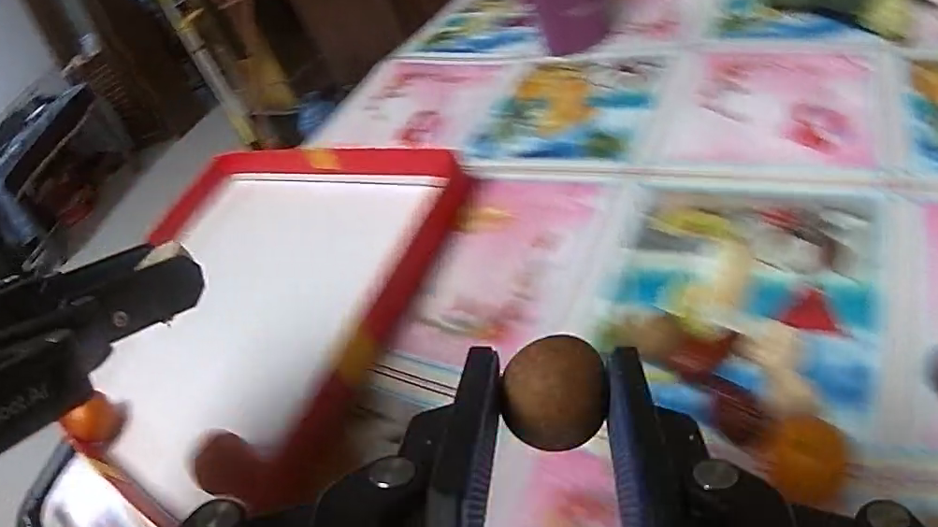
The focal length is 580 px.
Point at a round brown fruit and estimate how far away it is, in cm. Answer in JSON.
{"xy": [556, 376], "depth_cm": 11.2}
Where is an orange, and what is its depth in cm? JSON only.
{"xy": [800, 456], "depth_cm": 15.3}
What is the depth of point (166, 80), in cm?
306.9
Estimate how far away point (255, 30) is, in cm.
179.9
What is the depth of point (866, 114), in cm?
29.0
